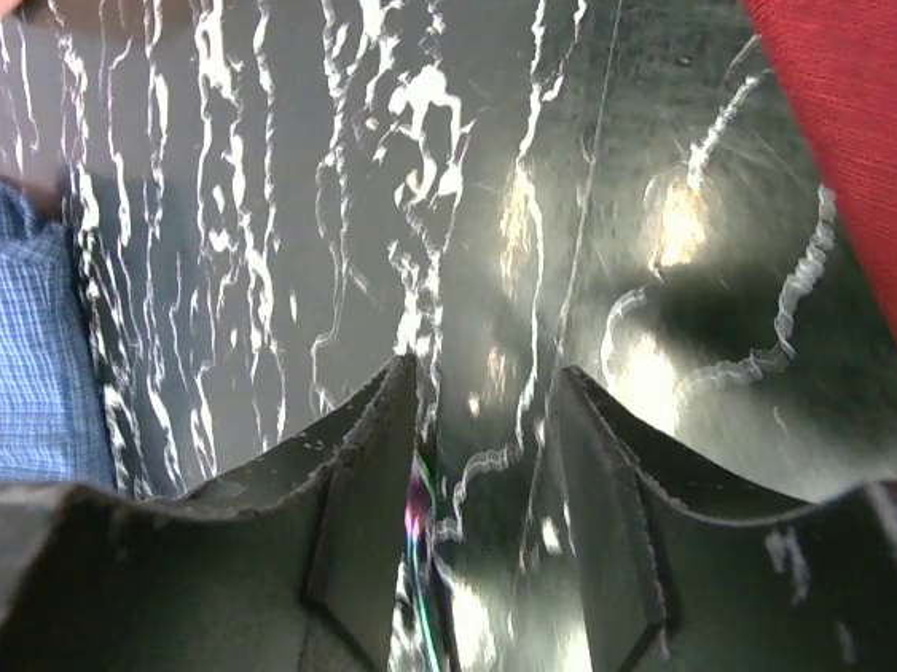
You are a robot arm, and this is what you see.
In this image, the depth of the blue checked cloth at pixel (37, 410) is roughly 0.429 m.
Compared with the fingertips, the blue checked cloth sits off to the side by 0.311 m to the left.
